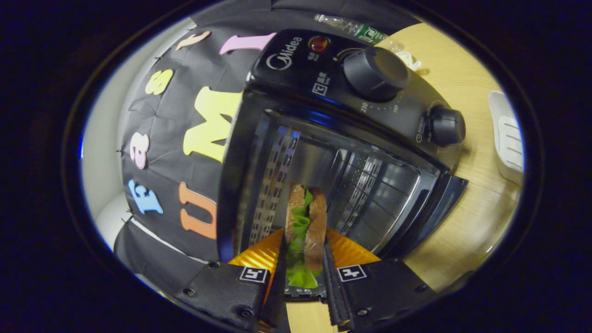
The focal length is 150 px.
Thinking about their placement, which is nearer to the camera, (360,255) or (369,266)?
(369,266)

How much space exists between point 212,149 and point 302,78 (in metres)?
0.606

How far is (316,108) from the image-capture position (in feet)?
0.243

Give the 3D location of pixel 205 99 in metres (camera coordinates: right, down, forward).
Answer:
(-0.424, -0.365, 0.512)

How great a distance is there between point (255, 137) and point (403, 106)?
9.6cm

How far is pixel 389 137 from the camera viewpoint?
81 mm

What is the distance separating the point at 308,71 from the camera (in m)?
0.063

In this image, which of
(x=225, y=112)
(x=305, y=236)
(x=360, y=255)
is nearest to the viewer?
(x=360, y=255)

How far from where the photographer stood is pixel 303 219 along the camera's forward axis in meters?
0.116

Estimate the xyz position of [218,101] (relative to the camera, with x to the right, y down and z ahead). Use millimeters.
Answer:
(-347, -338, 517)

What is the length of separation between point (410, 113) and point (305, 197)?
11.7 cm

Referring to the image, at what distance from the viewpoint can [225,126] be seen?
1.763 feet

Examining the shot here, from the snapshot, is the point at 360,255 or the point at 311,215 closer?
the point at 360,255

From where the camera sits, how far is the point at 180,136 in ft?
1.764

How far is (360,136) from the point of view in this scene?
0.274ft

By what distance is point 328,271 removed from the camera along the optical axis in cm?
7.5

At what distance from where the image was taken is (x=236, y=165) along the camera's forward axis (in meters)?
0.083

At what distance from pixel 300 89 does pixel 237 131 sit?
0.042 m

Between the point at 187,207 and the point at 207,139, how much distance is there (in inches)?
15.44

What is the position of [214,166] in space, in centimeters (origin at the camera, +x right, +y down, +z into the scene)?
(-36.0, -1.6, 57.3)

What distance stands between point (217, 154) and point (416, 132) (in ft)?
2.078

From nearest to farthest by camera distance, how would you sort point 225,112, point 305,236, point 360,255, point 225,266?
point 225,266 → point 360,255 → point 305,236 → point 225,112

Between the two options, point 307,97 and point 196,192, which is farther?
point 196,192
